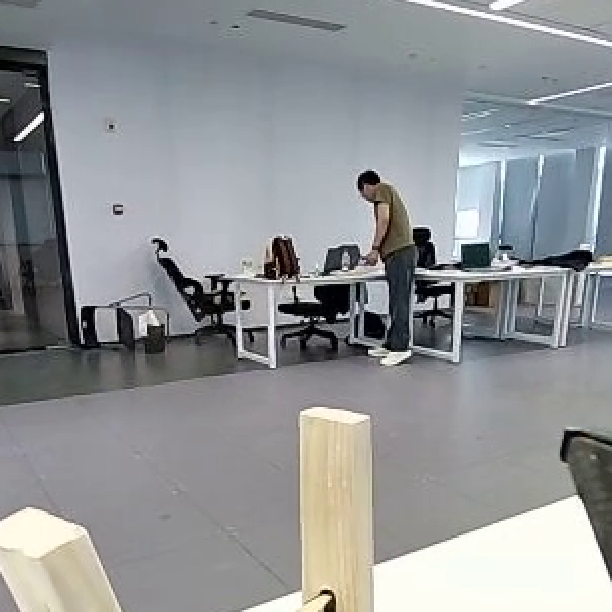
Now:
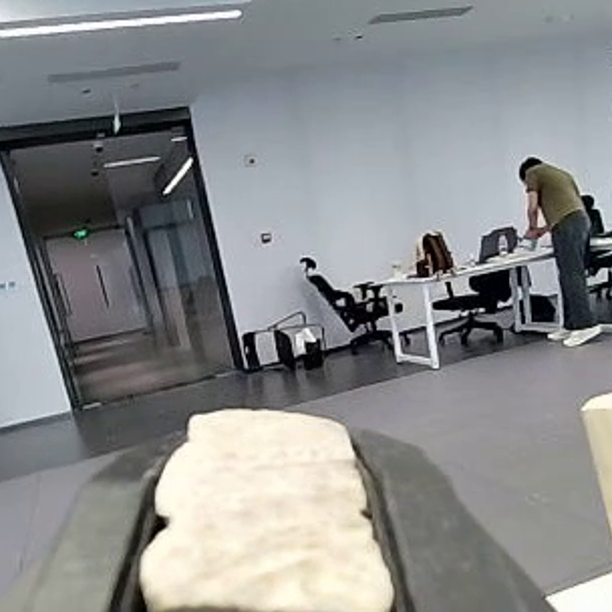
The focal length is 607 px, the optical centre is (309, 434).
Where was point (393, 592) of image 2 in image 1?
out of view
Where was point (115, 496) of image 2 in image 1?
moved
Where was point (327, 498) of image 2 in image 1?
out of view
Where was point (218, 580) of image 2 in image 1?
out of view
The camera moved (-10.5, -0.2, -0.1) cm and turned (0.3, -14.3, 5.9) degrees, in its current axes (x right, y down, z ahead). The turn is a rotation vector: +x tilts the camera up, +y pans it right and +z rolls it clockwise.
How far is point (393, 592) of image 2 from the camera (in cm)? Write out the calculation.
Match in image 1: out of view, so can't triangulate
Depth ≈ 6.1 cm
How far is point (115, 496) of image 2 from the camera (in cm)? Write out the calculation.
Match in image 1: it moved, so can't triangulate
Depth ≈ 7.0 cm
